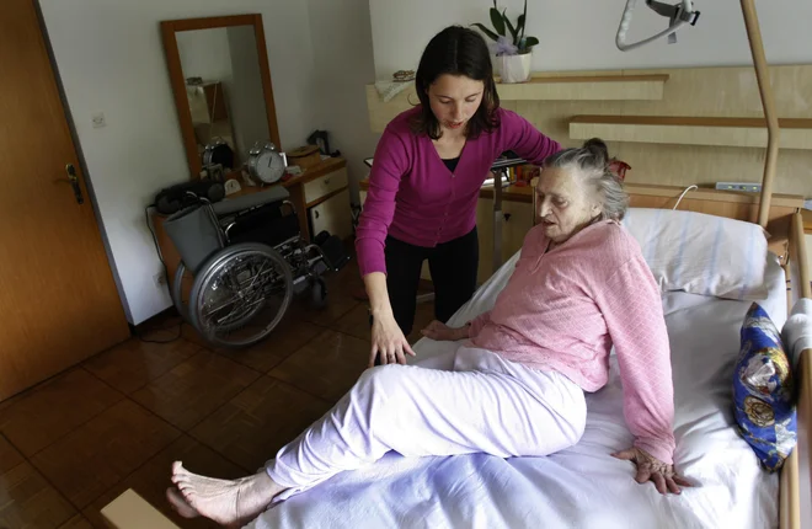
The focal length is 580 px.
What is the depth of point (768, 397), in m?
1.220
